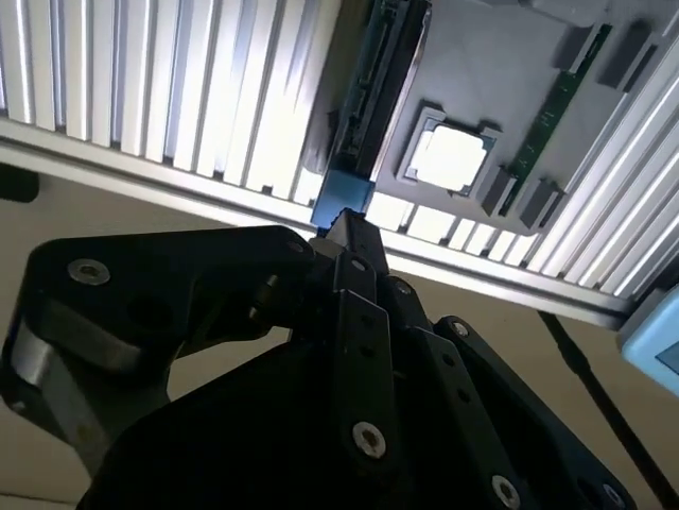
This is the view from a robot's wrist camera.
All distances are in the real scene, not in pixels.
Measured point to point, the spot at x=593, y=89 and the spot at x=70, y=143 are 39.3 cm apart.
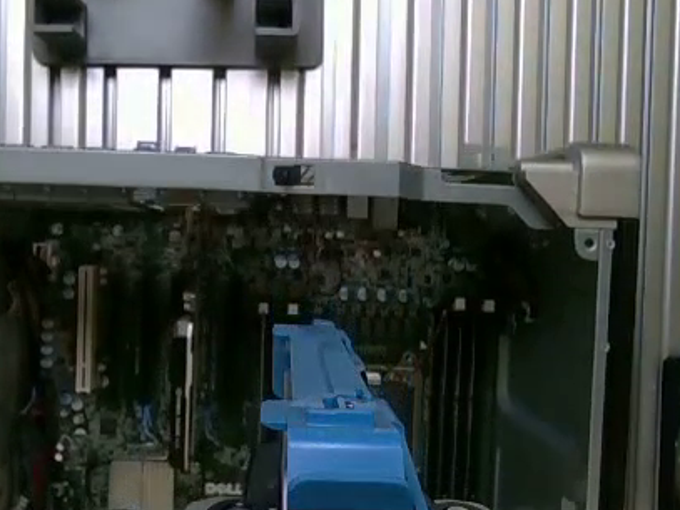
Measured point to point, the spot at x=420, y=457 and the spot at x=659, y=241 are 24.6 cm apart.
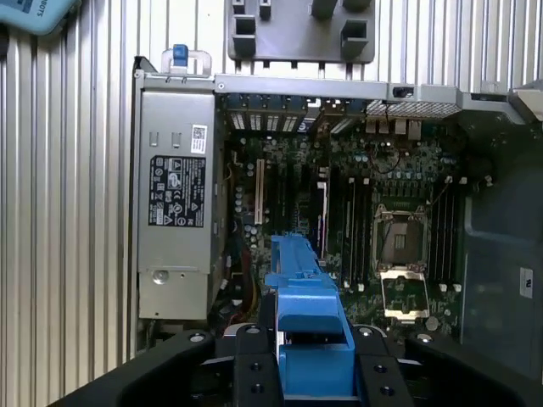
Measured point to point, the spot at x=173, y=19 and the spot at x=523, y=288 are 55.3 cm apart.
